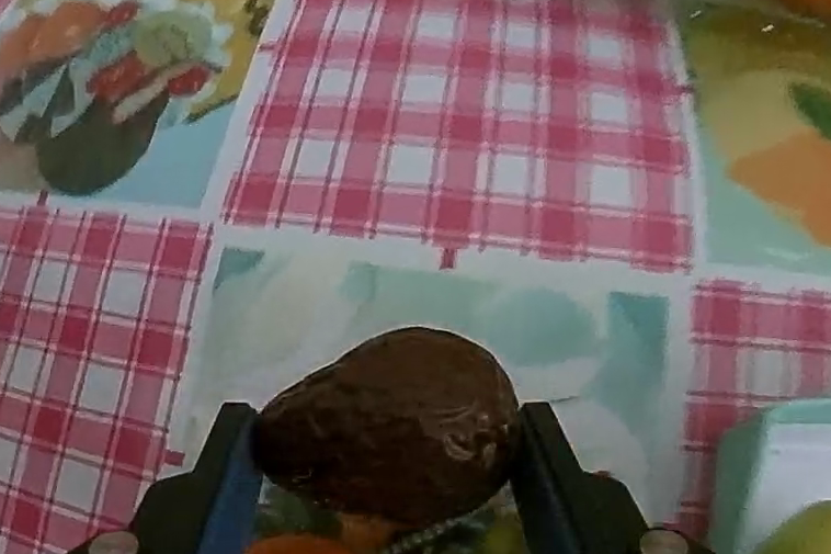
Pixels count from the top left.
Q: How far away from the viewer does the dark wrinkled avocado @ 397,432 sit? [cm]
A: 9.5 centimetres.
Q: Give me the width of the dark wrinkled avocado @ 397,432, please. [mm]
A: 38 millimetres.
